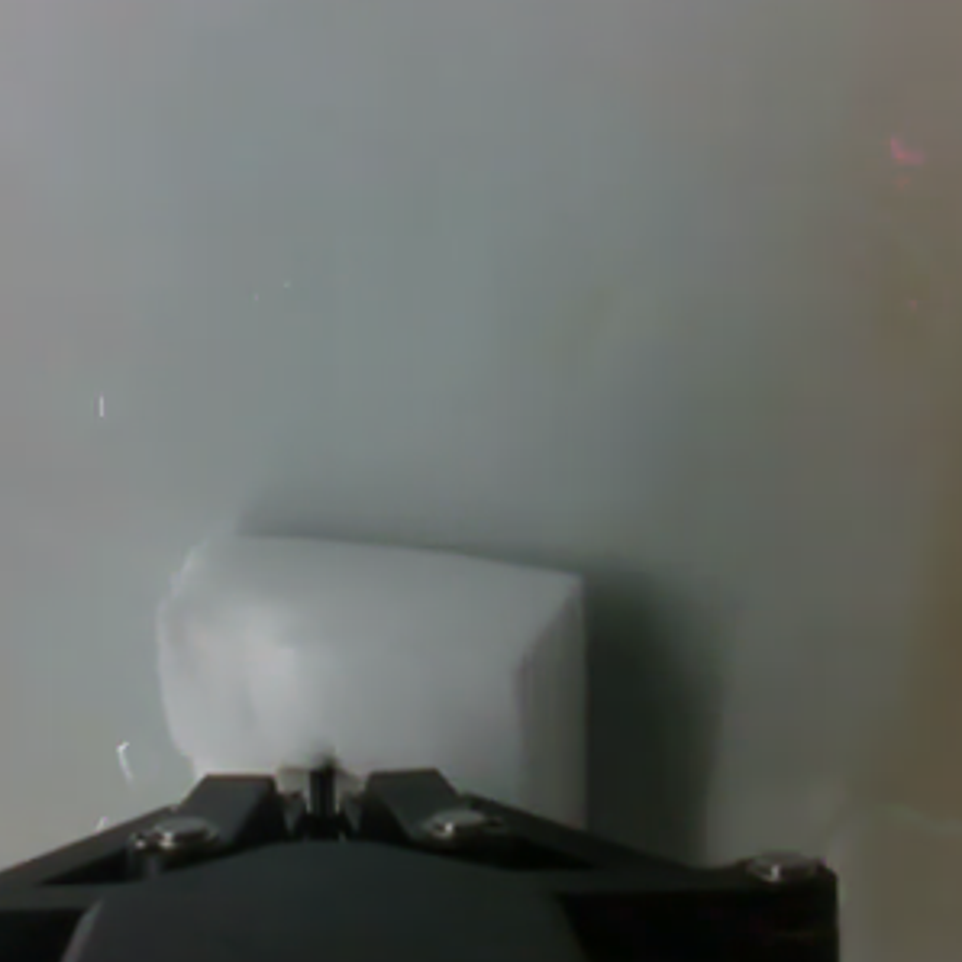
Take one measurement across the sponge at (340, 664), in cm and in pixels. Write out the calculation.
Actual span ≈ 7.8 cm
Edge pixels: (156, 639), (584, 698)
Span in the image = √((584 − 156)² + (698 − 639)²) = 432 px
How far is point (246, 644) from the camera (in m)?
0.244
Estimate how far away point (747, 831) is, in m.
0.247
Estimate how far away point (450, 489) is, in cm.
25.5
